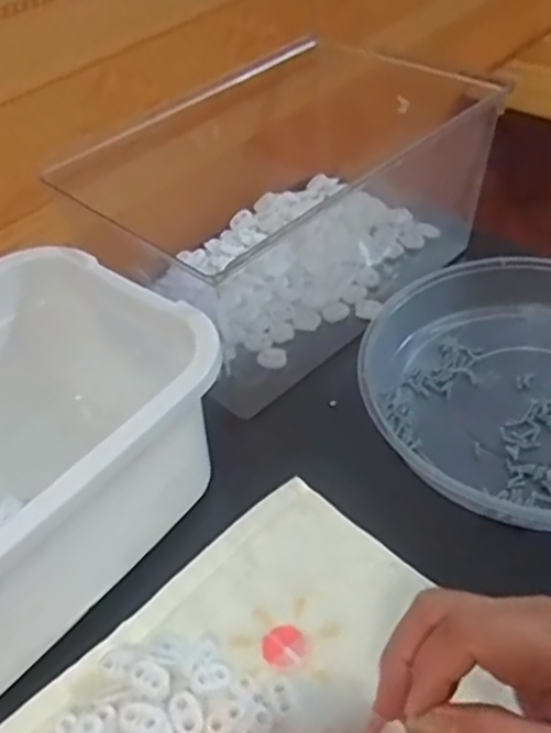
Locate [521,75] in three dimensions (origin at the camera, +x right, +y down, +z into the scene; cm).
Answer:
(31.0, -36.7, 89.3)

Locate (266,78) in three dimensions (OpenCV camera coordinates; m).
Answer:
(-0.008, -0.260, 0.641)

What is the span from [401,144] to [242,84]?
0.942 ft

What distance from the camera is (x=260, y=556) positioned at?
424 mm

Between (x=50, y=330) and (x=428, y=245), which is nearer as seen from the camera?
(x=50, y=330)

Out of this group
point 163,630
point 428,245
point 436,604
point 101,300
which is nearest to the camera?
point 436,604

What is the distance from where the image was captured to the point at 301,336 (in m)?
0.565

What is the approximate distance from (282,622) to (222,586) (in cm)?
4.2

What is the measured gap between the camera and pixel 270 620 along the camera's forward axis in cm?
39.6

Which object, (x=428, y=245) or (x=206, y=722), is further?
(x=428, y=245)

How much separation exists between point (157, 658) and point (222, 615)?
0.044m

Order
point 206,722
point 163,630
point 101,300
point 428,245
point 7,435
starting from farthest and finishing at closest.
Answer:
point 428,245 → point 7,435 → point 101,300 → point 163,630 → point 206,722

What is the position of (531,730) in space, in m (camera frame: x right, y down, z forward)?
(0.093, 0.132, 0.258)

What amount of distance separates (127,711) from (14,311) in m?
0.260

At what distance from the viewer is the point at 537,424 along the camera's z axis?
0.478 metres

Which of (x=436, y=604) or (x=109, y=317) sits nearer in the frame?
(x=436, y=604)

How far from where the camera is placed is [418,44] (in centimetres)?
110.8

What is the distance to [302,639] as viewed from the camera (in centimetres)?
38.6

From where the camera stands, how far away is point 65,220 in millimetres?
556

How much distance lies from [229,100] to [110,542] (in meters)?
0.375

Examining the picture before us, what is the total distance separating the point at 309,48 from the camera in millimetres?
624

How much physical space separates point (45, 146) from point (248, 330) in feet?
0.670

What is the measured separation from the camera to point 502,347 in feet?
1.753
